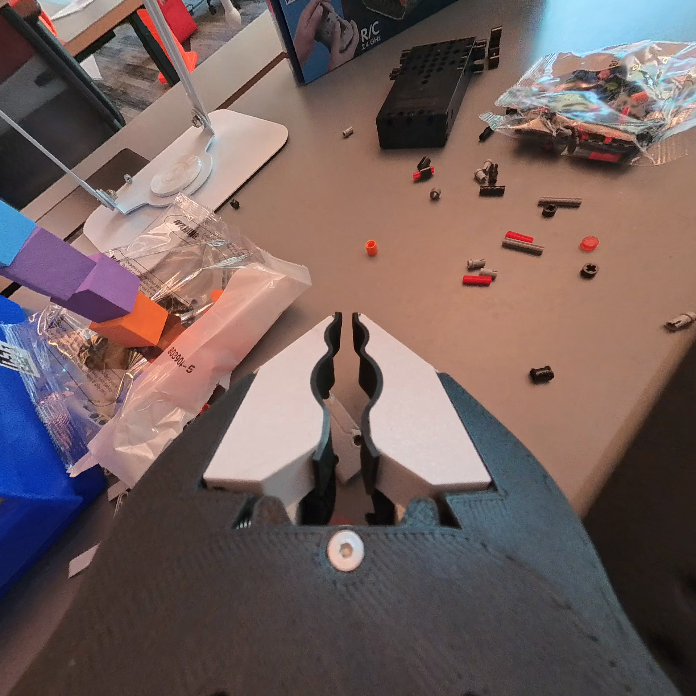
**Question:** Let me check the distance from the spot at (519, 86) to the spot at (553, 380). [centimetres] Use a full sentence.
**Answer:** The estimated distance from the spot at (553, 380) to the spot at (519, 86) is 24.6 cm.

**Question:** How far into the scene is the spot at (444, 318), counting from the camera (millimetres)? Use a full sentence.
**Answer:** The z-distance from the camera to the spot at (444, 318) is 177 mm.

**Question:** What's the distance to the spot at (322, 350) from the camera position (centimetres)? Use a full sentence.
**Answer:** The distance between the lens and the spot at (322, 350) is 10.5 cm.

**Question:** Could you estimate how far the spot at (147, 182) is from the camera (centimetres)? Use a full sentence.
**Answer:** In this image, the depth of the spot at (147, 182) is roughly 33.9 cm.

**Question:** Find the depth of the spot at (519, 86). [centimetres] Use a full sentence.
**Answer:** From the lens, the spot at (519, 86) is about 23.5 cm away.

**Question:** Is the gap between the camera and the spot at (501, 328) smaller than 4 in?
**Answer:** No

